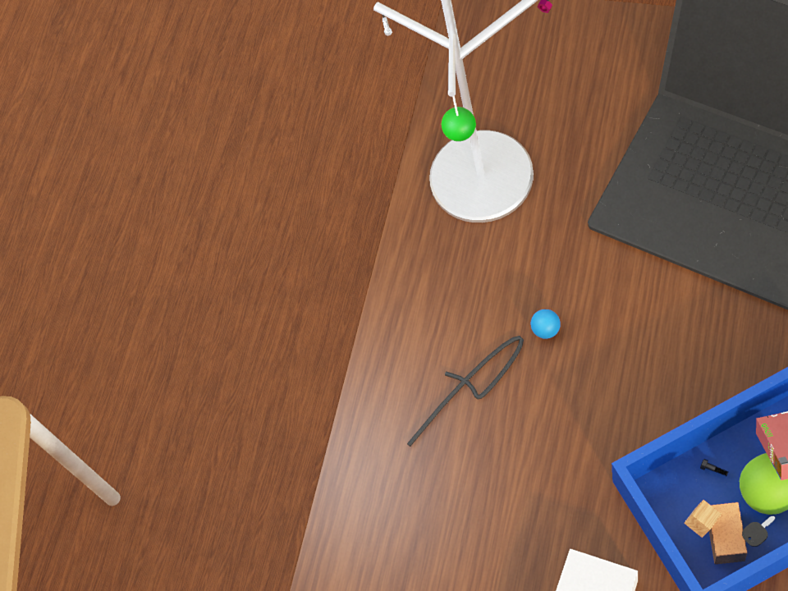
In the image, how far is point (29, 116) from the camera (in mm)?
2980

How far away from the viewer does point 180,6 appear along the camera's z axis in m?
3.04

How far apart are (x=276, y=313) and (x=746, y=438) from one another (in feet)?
3.74

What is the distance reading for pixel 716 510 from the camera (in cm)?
167.7

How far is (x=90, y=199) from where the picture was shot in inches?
112.70

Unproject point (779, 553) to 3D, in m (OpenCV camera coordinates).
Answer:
(0.456, 0.306, 1.640)

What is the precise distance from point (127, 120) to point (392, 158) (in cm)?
58.8

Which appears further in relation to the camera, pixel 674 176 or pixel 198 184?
pixel 198 184

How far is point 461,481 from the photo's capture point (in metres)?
1.82

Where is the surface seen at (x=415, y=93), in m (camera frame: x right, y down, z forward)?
(0.045, -0.416, 2.849)

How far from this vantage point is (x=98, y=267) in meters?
2.79

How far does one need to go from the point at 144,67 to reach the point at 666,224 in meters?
1.46

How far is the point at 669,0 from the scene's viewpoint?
2848 millimetres

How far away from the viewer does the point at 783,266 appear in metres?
1.86

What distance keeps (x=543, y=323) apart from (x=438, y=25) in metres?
0.55

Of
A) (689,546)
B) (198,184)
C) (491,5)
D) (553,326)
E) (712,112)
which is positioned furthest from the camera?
(198,184)

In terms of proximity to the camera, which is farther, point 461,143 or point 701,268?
point 461,143
